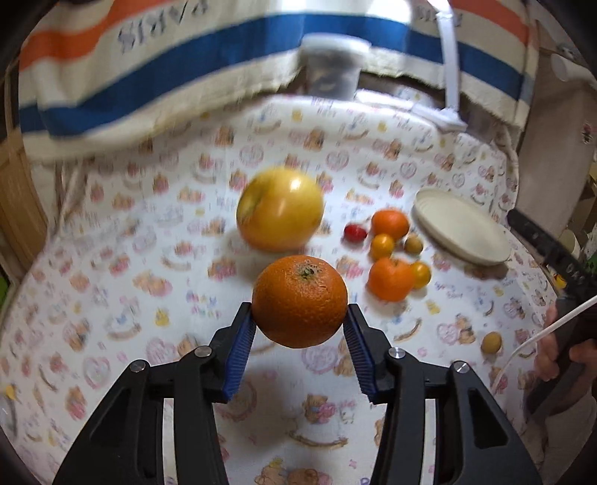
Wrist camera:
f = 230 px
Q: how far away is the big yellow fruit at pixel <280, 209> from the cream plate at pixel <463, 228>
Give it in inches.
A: 12.6 in
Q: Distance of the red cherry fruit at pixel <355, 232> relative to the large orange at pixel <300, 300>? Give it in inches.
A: 7.1 in
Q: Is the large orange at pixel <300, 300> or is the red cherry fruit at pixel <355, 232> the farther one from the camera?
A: the red cherry fruit
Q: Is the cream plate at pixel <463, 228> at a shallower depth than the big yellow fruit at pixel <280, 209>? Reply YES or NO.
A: NO
